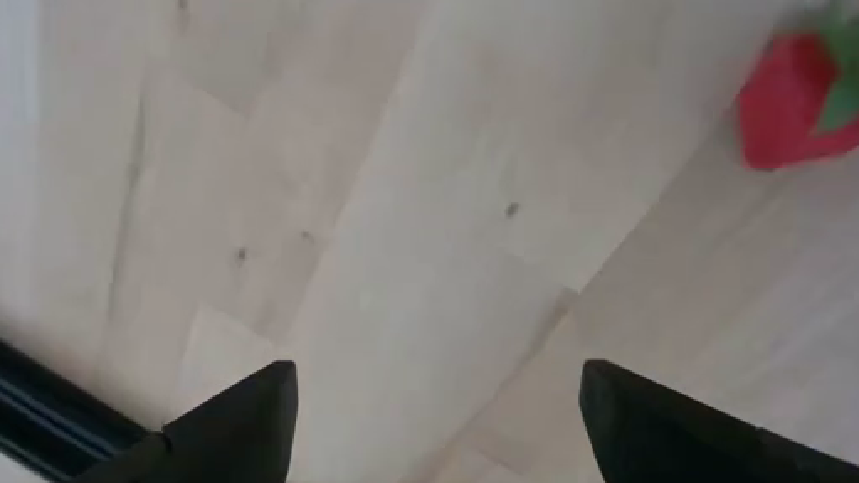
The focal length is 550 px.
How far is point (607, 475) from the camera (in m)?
0.10
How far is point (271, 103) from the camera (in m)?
0.20
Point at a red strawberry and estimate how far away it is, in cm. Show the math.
Position in the image: (795, 73)
Endpoints: (790, 34), (817, 157)
Span in the image = √((817 − 790)² + (157 − 34)²) = 126 px
True span ≈ 3.2 cm
Distance from the camera = focal length × true span ÷ span in the image = 550 × 3.2 ÷ 126 = 14.0 cm
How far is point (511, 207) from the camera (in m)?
0.20
